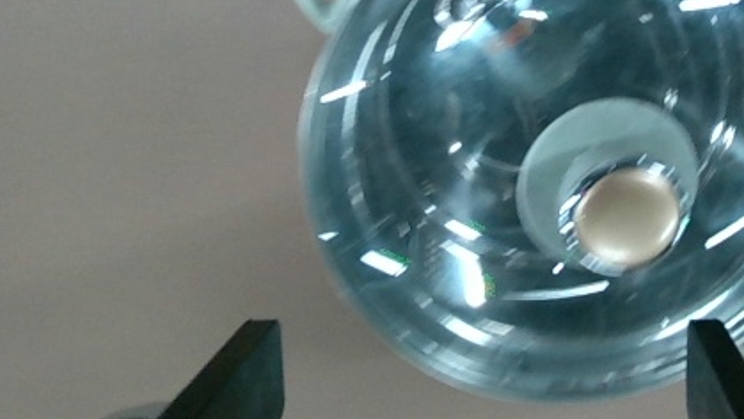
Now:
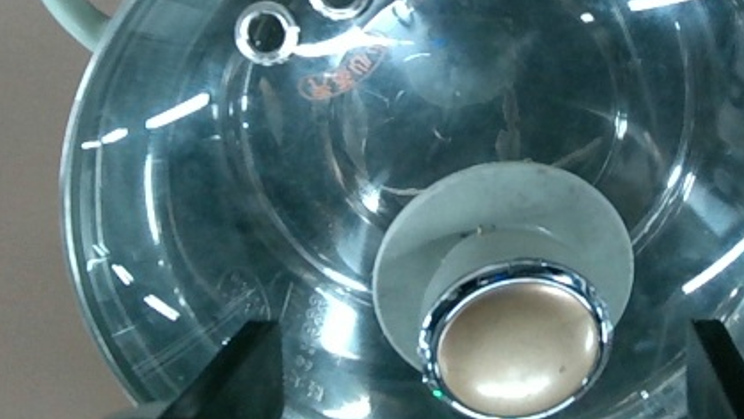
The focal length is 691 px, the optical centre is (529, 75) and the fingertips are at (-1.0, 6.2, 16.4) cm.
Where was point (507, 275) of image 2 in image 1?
[625, 164]
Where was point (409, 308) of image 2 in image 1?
[546, 199]
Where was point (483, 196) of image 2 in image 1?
[600, 121]
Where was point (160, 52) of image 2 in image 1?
[385, 22]
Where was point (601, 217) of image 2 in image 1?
[676, 140]
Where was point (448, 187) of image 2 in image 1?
[575, 114]
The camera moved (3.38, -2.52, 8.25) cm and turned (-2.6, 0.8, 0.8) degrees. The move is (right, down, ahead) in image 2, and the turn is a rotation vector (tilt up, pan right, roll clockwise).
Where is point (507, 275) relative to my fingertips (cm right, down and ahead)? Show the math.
Same point in image 1: (625, 164)
Lens distortion: small
With the camera's turn undone = (625, 164) rotated by (2.6, -0.8, -0.8) degrees = (616, 131)
Disparity in y = 131 − 275 = -144 px
Pixels from centre = 131 − 75 = 56 px
Depth = (focal length × move down − pixels from centre × move ahead) ÷ disparity = (691 × (-2.52) − 56 × 8.25) ÷ (-144) = (-1741.32 − 462) ÷ (-144) = -2203.32 ÷ (-144) = 15.3 cm
Right of the camera = (x − centre x) × depth ÷ focal length = (507 − 529) × 15.3 ÷ 691 = -0.5 cm
Down from the camera = (y − centre y) × depth ÷ focal length = (275 − 75) × 15.3 ÷ 691 = 4.4 cm
From the fingertips = (right, down, depth) − fingertips = (-0.5, 4.4, 15.3) − (-1.0, 6.2, 16.4) = (0.5, -1.8, -1.1) cm
Would the fingertips close on that exact spot? no
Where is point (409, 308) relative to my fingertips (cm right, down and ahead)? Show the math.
Same point in image 1: (546, 199)
Lens distortion: small
With the camera's turn undone = (546, 199) rotated by (2.6, -0.8, -0.8) degrees = (538, 167)
Disparity in y = 167 − 308 = -141 px
Pixels from centre = 167 − 75 = 92 px
Depth = (focal length × move down − pixels from centre × move ahead) ÷ disparity = (691 × (-2.52) − 92 × 8.25) ÷ (-141) = (-1741.32 − 759) ÷ (-141) = -2500.32 ÷ (-141) = 17.7 cm
Right of the camera = (x − centre x) × depth ÷ focal length = (409 − 529) × 17.7 ÷ 691 = -3.1 cm
Down from the camera = (y − centre y) × depth ÷ focal length = (308 − 75) × 17.7 ÷ 691 = 6.0 cm
From the fingertips = (right, down, depth) − fingertips = (-3.1, 6.0, 17.7) − (-1.0, 6.2, 16.4) = (-2.1, -0.2, 1.3) cm
Would the fingertips close on that exact spot? maybe
